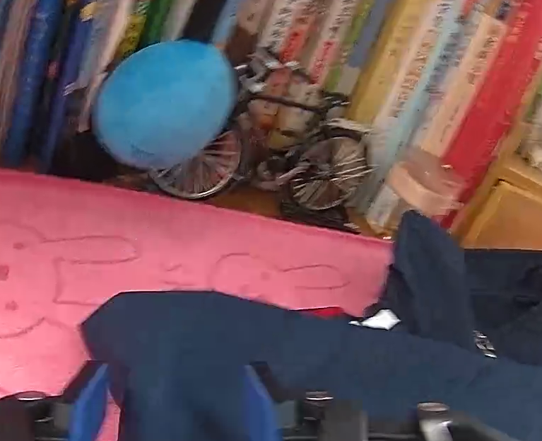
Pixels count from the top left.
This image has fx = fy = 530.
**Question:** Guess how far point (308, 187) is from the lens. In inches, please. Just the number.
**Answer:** 14.7

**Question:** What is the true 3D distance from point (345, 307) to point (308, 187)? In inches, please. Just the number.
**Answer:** 4.0

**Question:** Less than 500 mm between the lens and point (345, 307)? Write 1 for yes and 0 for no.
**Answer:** 1

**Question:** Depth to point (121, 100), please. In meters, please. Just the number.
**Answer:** 0.253

